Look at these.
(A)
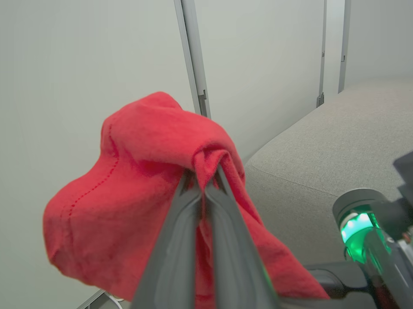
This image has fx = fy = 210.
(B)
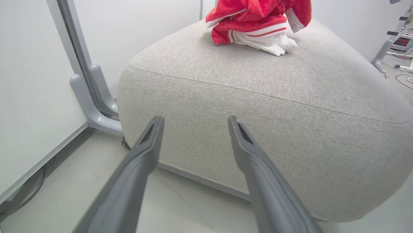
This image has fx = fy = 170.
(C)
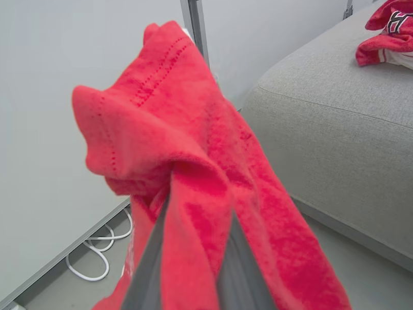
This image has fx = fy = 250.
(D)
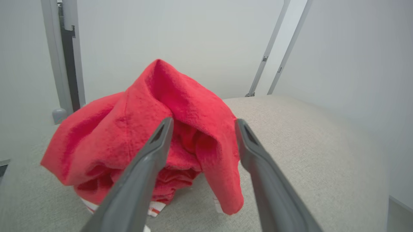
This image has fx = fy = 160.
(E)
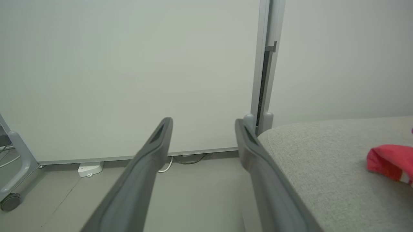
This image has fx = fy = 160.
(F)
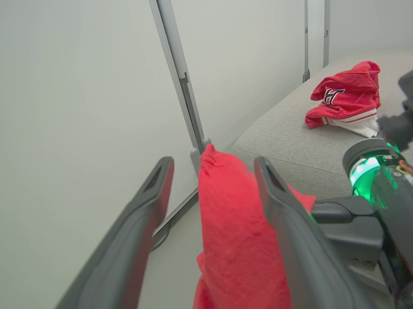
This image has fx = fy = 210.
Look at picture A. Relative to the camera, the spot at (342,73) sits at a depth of 53.8 inches.
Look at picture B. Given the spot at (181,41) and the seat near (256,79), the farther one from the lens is the spot at (181,41).
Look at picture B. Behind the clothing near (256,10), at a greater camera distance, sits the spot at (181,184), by 9.4 inches.
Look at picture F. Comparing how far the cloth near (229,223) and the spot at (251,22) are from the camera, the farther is the spot at (251,22).
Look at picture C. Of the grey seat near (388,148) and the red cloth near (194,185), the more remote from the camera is the grey seat.
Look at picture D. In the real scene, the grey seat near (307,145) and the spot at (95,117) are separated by 16.9 inches, point to point.
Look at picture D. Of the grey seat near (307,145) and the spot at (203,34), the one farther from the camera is the spot at (203,34).
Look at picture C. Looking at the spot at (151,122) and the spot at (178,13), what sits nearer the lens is the spot at (151,122).
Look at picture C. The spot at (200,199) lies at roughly 3.1 inches from the camera.
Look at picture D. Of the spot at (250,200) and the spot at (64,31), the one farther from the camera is the spot at (64,31).
